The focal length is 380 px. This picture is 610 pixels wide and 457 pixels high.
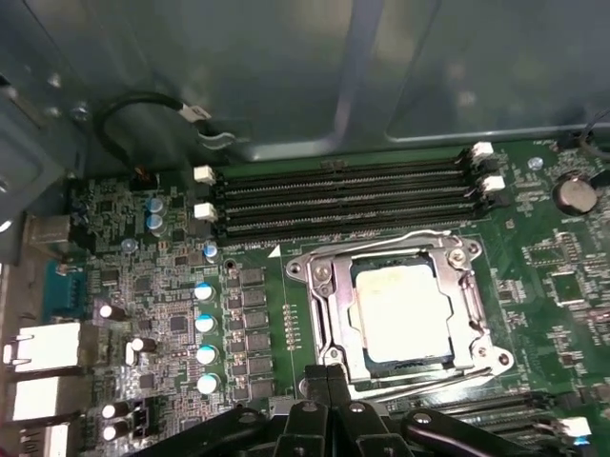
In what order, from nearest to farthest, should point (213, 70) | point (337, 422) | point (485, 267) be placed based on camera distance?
point (337, 422), point (213, 70), point (485, 267)

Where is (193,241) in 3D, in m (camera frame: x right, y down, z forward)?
(-0.056, 0.005, 0.192)

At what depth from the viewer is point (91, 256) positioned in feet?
0.61

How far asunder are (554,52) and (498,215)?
8.2 centimetres

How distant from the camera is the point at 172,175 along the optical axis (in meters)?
0.20

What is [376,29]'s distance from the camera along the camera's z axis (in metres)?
0.14

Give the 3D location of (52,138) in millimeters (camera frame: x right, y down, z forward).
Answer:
(-95, -36, 142)

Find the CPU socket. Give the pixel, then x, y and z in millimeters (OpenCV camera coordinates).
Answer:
(318, 295), at (8, 30, 182)

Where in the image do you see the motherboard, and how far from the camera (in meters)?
(162, 313), 0.180 meters

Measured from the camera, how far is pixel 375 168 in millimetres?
209

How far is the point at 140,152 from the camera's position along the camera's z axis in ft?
0.61

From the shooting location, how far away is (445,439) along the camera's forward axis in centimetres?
9.7

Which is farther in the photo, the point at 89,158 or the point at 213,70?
the point at 89,158

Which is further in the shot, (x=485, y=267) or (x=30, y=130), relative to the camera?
(x=485, y=267)

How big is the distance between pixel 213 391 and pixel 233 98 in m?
0.13

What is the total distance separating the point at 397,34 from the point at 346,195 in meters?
0.08

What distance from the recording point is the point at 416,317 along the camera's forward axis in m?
0.18

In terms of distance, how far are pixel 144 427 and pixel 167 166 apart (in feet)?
0.42

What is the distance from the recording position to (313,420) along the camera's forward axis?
101mm
